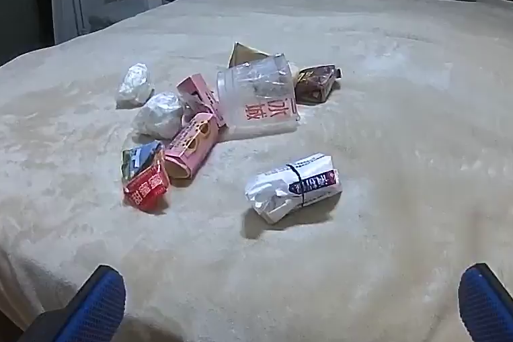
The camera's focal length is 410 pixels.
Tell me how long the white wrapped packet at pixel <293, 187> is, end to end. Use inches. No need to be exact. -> approximately 3 in
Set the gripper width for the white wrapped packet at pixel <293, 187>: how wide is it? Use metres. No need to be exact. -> approximately 0.04 m
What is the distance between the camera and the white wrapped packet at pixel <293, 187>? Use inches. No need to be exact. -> approximately 12 in
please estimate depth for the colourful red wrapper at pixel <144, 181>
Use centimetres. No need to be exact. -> approximately 33 cm
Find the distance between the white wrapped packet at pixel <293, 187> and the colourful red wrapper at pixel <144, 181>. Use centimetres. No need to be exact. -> approximately 13 cm
